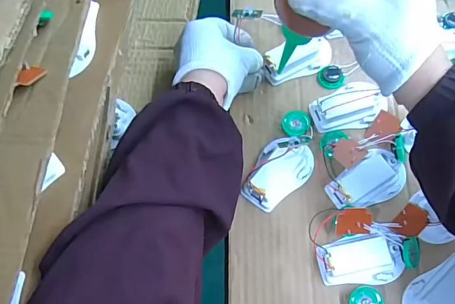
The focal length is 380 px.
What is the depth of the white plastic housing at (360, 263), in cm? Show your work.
Edge pixels: (316, 261), (403, 261)
Actual span ≈ 7.9 cm
Span in the image = 403 - 316 = 87 px
Distance = focal length · actual span / span in the image = 380 · 7.9 / 87 = 34.5 cm
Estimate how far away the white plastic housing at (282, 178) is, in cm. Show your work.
Edge pixels: (244, 198), (310, 139)
Actual span ≈ 8.6 cm
Span in the image = √((310 - 244)² + (198 - 139)²) = 89 px
Distance = focal length · actual span / span in the image = 380 · 8.6 / 89 = 36.7 cm
